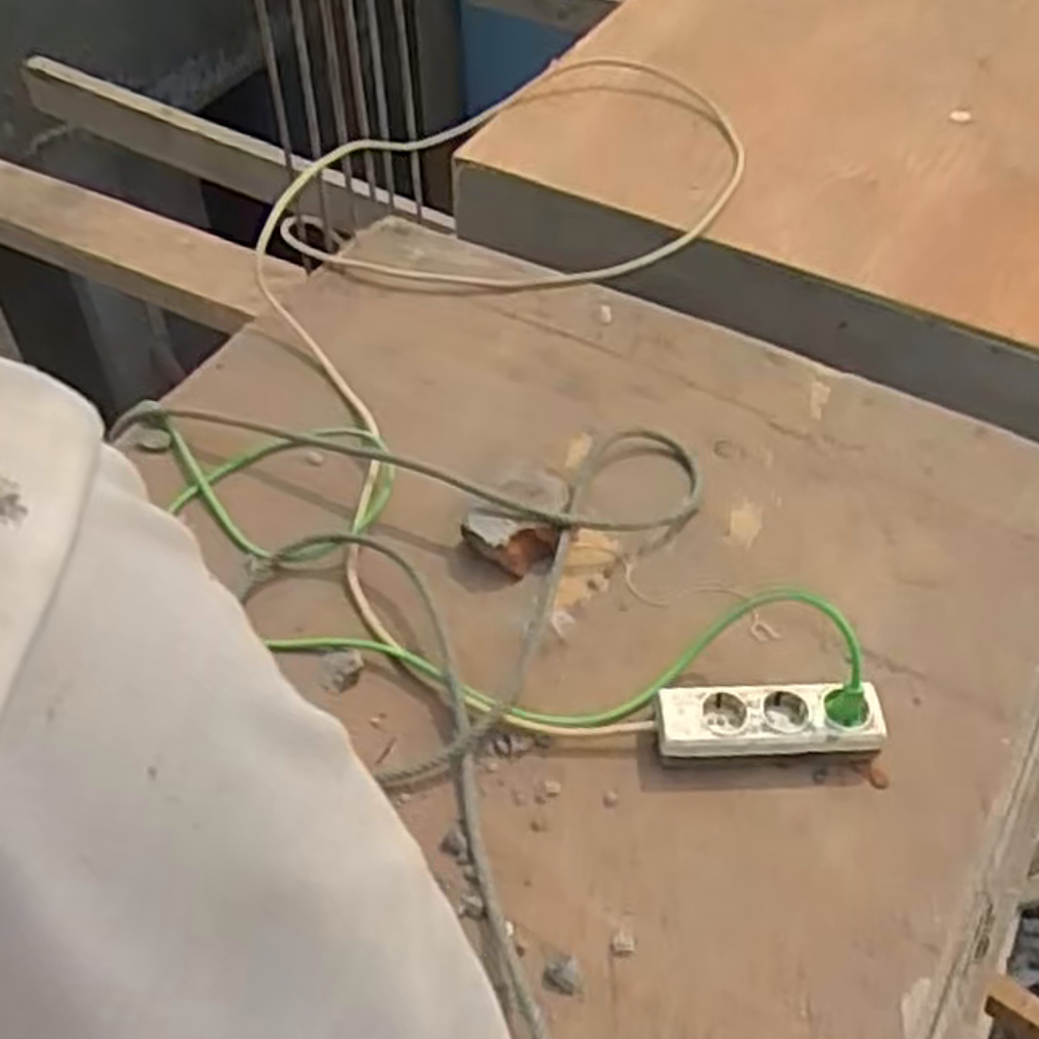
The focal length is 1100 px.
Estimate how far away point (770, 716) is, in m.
0.926
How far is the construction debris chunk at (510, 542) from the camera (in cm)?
106.7
